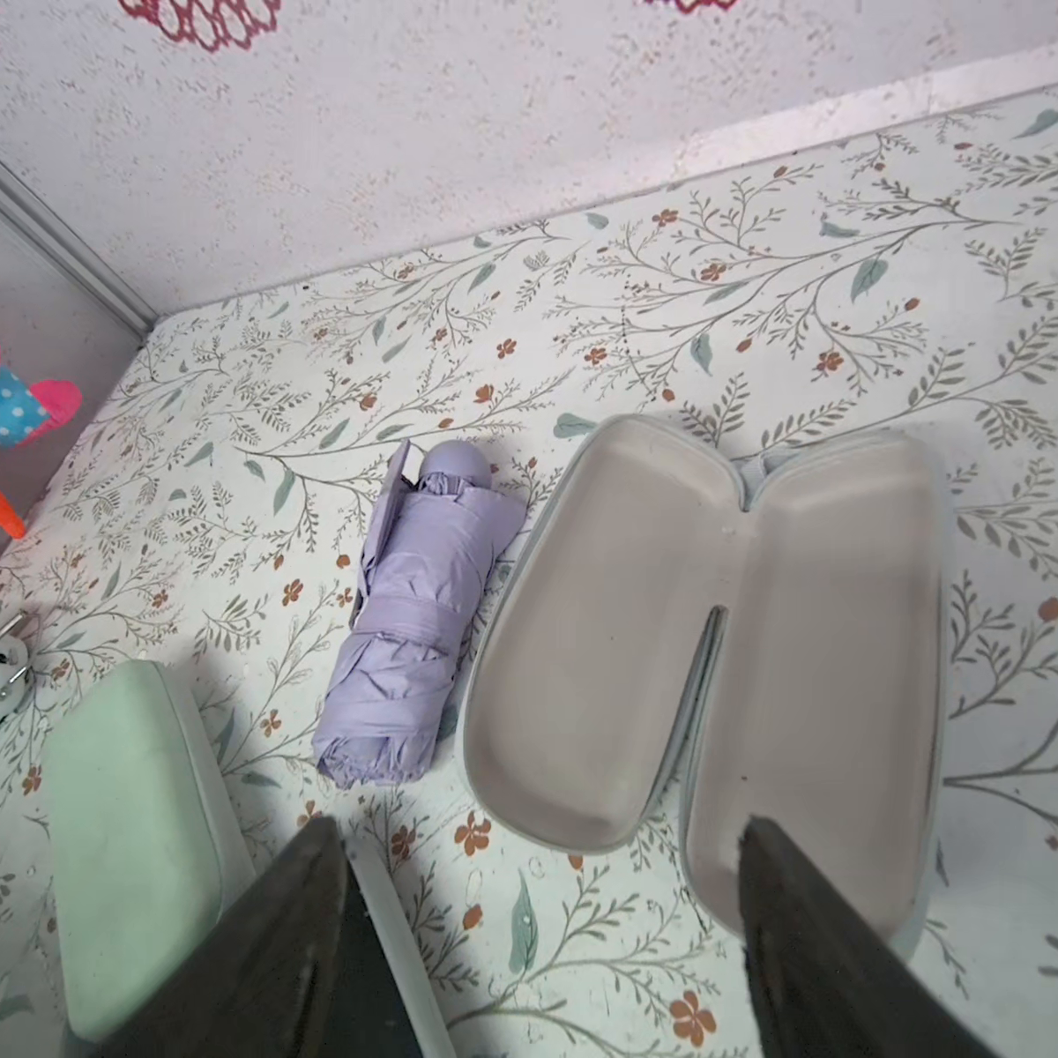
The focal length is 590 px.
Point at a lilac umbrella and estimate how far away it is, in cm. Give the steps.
Location: (444, 526)
Endpoints: (358, 782), (472, 445)
Size in pixels = sqrt((472 - 358)**2 + (782 - 445)**2) = 356 px
Real size ~ 17.1 cm
Depth = focal length * real size / size in pixels = 590 * 17.1 / 356 = 28.3 cm
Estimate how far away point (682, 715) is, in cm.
24.5
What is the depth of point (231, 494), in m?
0.471
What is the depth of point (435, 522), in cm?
30.5
